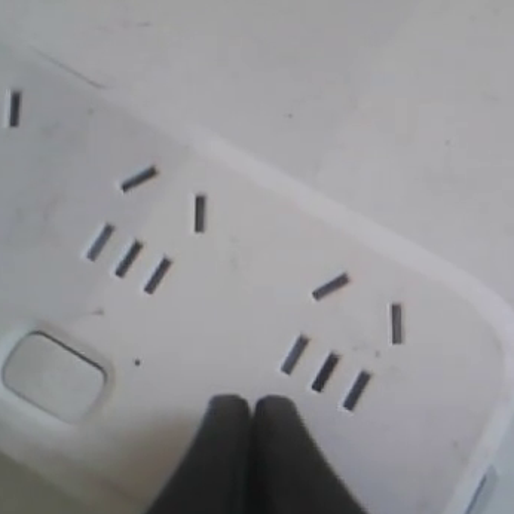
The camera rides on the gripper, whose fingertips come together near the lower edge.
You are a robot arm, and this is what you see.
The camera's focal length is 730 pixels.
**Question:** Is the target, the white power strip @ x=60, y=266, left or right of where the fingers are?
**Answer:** left

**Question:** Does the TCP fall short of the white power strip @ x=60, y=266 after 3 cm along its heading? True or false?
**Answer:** False.

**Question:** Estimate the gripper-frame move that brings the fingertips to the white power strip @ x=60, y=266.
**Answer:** 3.1 cm left, 3.4 cm up, 1.8 cm forward.

